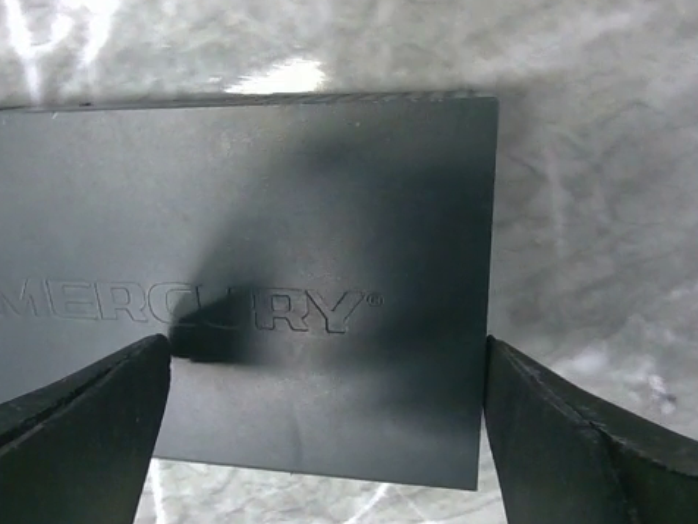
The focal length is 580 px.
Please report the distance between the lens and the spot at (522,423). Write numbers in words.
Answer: Eleven centimetres
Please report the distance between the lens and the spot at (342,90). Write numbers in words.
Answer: Fifteen centimetres
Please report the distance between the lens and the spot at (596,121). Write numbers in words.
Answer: Fourteen centimetres
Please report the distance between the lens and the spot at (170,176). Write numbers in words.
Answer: Fourteen centimetres
